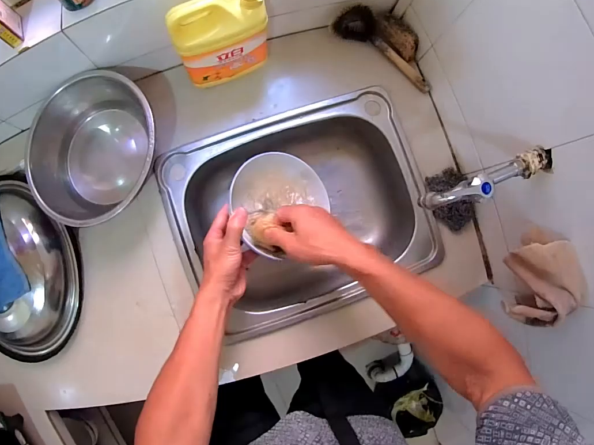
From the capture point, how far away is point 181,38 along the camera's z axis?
1.406 feet

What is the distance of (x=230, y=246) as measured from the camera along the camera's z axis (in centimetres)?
48.9

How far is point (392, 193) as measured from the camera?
2.340 feet

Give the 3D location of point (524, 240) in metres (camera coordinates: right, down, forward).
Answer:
(0.359, 0.037, 0.478)

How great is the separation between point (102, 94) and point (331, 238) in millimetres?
460

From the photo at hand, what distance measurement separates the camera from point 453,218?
643mm

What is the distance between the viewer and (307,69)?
636mm

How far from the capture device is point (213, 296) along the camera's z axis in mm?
483

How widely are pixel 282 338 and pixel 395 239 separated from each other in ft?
1.02

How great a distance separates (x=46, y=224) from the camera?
22.74 inches

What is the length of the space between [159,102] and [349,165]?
419mm

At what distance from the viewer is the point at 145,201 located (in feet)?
1.98

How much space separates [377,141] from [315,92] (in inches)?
6.93

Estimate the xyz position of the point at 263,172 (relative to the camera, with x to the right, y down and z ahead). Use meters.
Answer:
(-0.055, -0.082, 0.580)

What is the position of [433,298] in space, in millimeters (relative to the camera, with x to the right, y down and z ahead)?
(153, 88, 372)

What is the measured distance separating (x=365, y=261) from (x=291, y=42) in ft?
1.54

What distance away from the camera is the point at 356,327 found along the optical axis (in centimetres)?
66.3

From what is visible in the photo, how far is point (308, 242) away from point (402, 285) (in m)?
0.13
